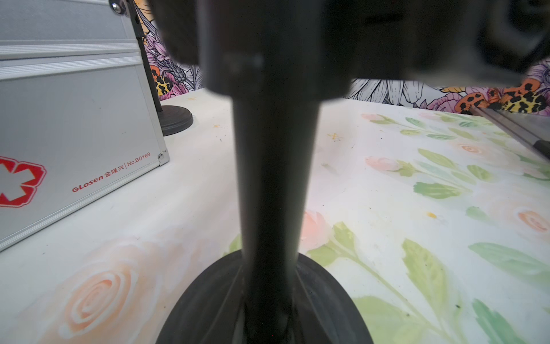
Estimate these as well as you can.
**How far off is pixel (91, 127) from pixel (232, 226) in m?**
0.152

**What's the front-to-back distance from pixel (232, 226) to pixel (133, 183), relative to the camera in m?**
0.045

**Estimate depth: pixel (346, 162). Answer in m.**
0.267

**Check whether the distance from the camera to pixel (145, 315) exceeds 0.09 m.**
Yes.

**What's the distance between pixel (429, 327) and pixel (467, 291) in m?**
0.045

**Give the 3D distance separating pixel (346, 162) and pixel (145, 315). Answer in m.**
0.253

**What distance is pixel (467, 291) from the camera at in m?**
0.132

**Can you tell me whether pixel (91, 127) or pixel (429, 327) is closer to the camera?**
pixel (429, 327)

